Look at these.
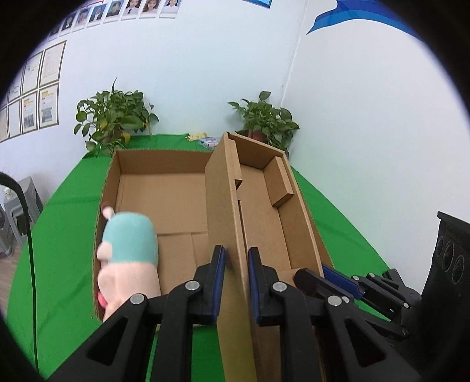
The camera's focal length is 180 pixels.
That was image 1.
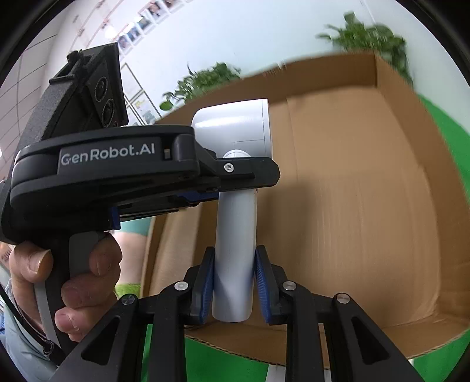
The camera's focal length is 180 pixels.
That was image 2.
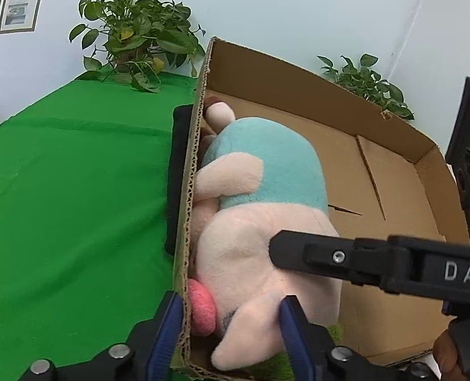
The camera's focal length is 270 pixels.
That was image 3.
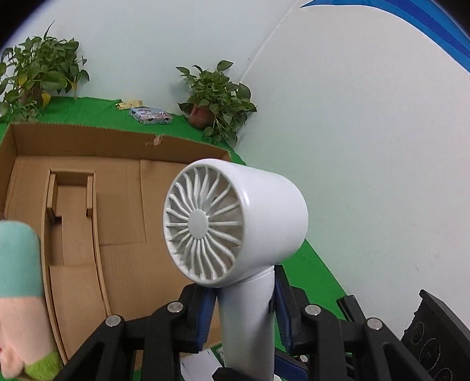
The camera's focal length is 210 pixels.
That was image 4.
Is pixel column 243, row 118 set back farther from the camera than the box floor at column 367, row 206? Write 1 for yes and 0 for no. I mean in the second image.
0
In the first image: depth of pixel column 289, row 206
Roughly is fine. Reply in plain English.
183 mm, roughly.
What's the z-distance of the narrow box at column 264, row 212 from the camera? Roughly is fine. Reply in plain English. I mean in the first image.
Estimated at 190 mm.
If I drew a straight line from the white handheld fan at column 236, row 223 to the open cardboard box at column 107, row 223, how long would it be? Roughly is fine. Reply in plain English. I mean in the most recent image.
Straight line: 299 mm.
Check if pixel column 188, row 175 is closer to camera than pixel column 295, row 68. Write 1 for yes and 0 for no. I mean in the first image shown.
1
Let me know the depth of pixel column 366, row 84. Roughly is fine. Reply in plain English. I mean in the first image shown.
It's 509 mm away.
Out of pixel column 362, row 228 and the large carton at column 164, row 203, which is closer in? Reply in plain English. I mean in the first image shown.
The large carton at column 164, row 203 sits closer.
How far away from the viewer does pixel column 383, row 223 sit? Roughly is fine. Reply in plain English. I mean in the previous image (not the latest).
Pixel column 383, row 223 sits about 339 mm away.
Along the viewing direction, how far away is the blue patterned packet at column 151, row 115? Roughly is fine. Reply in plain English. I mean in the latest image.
Estimated at 866 mm.
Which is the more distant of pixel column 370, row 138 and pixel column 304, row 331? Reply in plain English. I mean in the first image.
My answer is pixel column 370, row 138.
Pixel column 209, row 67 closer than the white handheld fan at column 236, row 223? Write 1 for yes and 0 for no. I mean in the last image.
0
